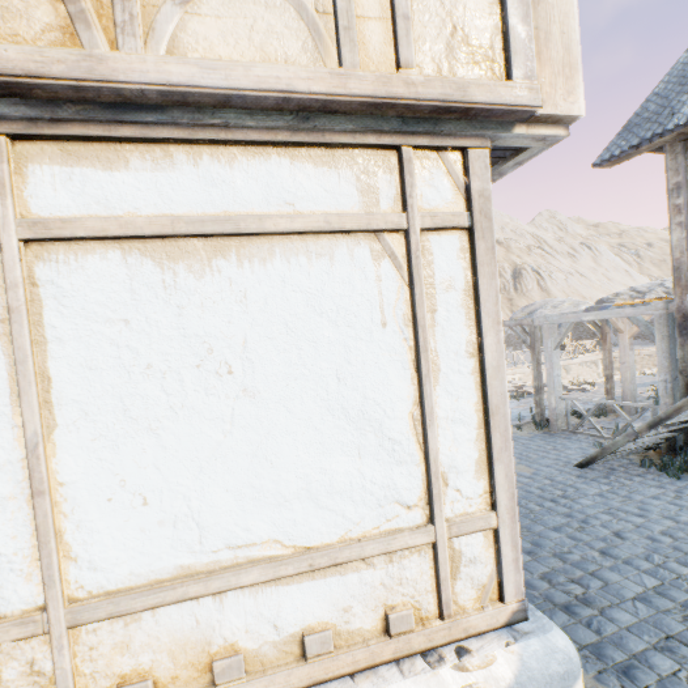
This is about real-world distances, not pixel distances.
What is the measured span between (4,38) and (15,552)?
2.22 metres

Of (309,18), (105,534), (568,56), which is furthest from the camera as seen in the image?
(568,56)

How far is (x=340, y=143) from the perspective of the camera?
228 centimetres

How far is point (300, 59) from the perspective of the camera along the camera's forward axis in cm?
208

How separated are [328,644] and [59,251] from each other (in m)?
2.41

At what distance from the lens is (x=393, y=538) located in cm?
233

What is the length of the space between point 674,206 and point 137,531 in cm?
992

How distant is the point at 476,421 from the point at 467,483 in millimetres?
373

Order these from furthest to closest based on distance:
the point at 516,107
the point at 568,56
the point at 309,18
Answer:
the point at 568,56 → the point at 516,107 → the point at 309,18

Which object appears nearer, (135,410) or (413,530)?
(135,410)

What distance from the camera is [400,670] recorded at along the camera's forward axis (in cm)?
223

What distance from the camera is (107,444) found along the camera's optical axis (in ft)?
6.42

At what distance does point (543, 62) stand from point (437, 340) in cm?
169

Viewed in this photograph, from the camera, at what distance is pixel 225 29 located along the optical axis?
1984 millimetres

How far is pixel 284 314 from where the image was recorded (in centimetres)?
222

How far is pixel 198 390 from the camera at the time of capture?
2085mm

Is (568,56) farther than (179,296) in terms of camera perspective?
Yes

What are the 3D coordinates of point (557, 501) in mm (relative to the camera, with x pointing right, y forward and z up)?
(3358, 6618, -2498)

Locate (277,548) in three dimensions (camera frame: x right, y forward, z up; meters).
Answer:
(-0.36, 2.18, -1.09)

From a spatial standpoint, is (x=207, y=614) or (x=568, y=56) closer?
(x=207, y=614)

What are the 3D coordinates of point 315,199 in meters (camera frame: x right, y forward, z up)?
(-0.16, 2.29, 0.77)

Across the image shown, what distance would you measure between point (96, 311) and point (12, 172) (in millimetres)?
703

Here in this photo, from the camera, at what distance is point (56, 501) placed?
1.89 metres
